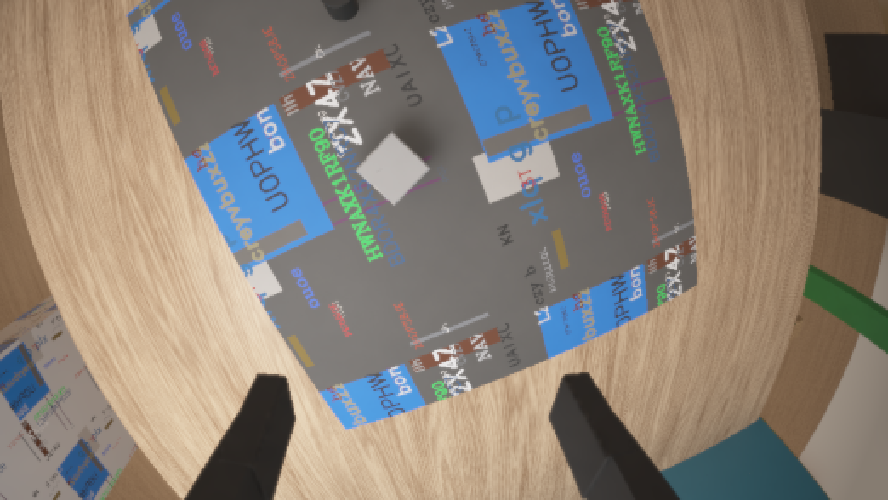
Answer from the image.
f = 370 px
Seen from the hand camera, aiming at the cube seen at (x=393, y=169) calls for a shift up.
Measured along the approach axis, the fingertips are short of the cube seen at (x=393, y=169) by 17.1 centimeters.
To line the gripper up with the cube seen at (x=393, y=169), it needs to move 1.1 centimeters to the left.
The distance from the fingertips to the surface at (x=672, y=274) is 35.2 centimeters.
